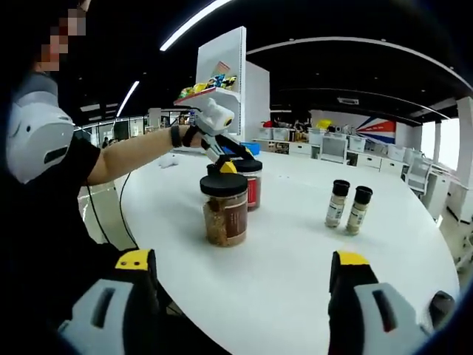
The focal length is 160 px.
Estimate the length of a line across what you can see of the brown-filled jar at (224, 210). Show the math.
Physical size ≈ 7.7 cm
Endpoints: (203, 210), (247, 210)
Size in the image = 247 − 203 = 44 px
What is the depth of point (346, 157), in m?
2.05
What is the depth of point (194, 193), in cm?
51.0
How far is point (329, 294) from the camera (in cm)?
15.4
